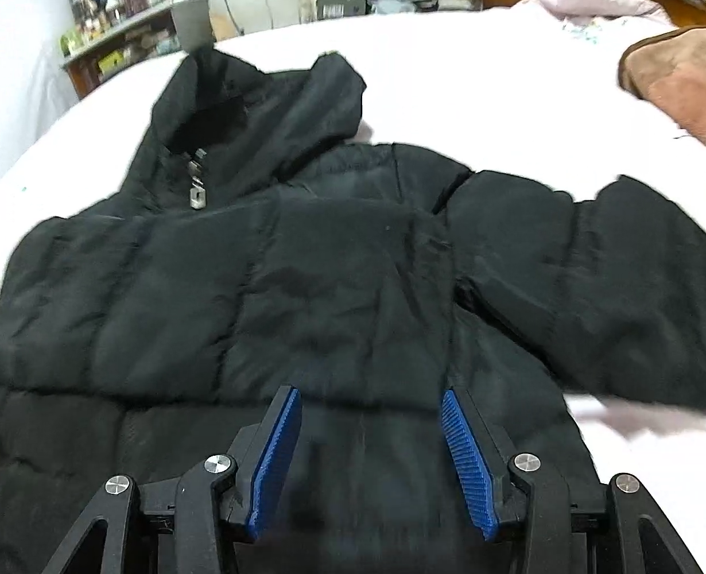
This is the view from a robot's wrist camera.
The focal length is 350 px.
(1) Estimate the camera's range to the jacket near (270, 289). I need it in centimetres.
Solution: approximately 17.7 cm
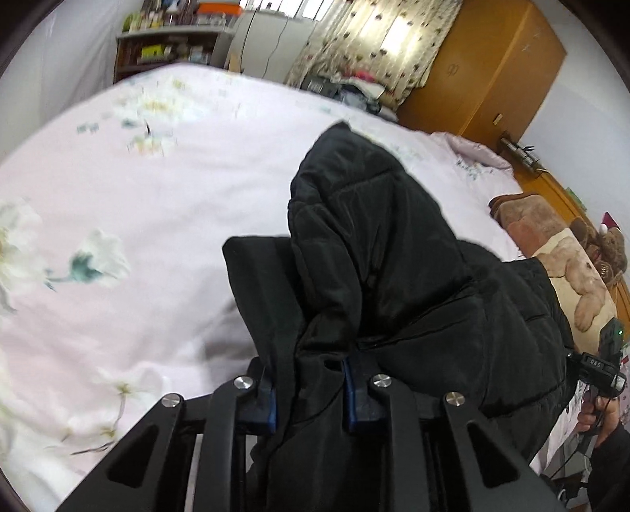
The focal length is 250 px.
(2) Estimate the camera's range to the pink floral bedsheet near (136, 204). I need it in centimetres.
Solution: approximately 19.4 cm
